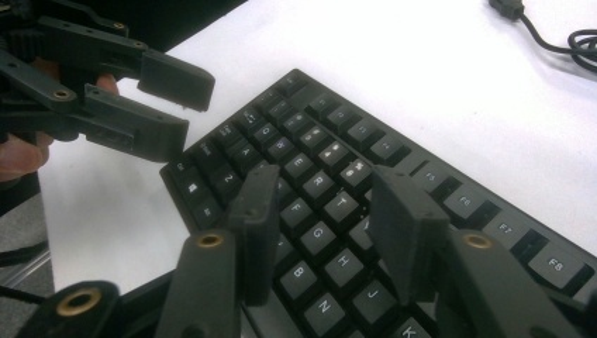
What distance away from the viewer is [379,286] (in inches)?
4.97

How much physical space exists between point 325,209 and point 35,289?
1284mm

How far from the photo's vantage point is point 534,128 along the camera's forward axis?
0.172 metres

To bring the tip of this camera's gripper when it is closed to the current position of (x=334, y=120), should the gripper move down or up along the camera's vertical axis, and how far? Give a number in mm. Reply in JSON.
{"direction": "up", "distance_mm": 36}

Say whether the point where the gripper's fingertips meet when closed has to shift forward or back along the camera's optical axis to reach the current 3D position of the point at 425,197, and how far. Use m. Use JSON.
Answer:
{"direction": "back", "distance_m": 0.033}

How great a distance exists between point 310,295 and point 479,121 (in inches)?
5.64

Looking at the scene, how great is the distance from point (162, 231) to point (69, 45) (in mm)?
118

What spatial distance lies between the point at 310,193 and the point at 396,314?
6.9 centimetres

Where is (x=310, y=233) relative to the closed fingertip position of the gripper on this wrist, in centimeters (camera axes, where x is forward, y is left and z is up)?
(3.6, 0.3, -2.5)

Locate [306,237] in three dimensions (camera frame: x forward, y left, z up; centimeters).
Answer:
(14.8, -0.4, -3.3)

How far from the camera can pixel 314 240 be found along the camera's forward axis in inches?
5.76

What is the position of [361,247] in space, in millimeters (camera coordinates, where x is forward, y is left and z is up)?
(138, -29, -35)

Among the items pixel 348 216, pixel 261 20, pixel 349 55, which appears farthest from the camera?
pixel 261 20

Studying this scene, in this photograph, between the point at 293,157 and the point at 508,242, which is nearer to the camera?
the point at 508,242

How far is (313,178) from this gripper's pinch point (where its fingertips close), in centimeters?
5.5

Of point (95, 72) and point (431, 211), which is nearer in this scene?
point (431, 211)

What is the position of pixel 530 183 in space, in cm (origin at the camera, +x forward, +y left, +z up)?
(15.5, -11.9, -0.8)

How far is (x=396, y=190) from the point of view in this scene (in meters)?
0.084

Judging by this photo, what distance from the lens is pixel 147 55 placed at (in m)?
0.172

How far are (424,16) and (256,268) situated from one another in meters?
0.270

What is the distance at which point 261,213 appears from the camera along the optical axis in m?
0.073

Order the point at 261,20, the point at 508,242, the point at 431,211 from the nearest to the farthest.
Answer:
the point at 431,211 < the point at 508,242 < the point at 261,20

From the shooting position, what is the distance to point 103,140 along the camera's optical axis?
131mm

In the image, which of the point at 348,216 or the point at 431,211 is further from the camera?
the point at 348,216

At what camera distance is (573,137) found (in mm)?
163

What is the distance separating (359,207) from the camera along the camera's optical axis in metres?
0.151

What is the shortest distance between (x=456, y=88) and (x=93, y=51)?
22.2 cm
